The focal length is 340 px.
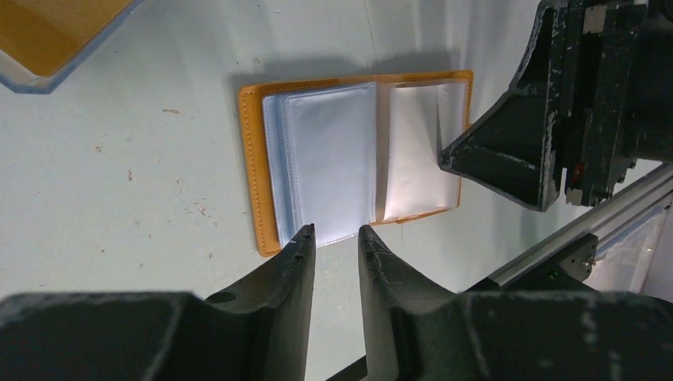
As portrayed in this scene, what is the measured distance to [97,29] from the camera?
0.359 feet

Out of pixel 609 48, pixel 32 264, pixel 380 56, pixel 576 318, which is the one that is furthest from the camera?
pixel 380 56

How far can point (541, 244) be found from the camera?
0.38m

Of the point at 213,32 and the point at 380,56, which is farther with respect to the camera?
the point at 380,56

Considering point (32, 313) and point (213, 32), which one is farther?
point (213, 32)

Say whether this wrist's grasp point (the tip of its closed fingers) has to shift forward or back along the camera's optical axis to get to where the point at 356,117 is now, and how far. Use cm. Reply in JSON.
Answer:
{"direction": "forward", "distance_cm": 4.9}

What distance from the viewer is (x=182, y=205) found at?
182 mm

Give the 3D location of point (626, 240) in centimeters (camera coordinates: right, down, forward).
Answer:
(40.9, 7.1, 48.0)

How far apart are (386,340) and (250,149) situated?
0.14m

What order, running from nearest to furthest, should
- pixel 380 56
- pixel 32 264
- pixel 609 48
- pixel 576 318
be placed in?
1. pixel 576 318
2. pixel 609 48
3. pixel 32 264
4. pixel 380 56

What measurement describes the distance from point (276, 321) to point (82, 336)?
35 millimetres

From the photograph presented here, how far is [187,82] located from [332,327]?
202mm

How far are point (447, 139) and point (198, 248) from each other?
18.1 cm

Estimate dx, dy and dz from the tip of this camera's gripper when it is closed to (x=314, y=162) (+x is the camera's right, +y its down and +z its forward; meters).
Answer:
(-0.012, -0.035, 0.045)

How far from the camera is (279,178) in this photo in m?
0.19

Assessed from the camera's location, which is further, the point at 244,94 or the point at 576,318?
the point at 244,94

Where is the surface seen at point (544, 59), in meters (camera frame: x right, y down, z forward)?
(0.093, -0.059, 0.153)

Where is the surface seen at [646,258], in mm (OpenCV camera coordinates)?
(495, 109, 544)

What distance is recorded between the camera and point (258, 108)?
180mm

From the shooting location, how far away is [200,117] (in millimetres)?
171

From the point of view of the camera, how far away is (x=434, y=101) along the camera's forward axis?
229 mm

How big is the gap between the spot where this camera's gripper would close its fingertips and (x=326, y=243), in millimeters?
70

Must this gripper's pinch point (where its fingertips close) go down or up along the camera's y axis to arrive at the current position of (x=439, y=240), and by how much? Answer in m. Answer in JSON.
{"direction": "down", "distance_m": 0.024}

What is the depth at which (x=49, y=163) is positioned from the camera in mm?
149

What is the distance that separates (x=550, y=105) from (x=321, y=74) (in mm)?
117

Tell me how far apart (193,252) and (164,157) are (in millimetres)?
57

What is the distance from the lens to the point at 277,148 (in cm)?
18.7
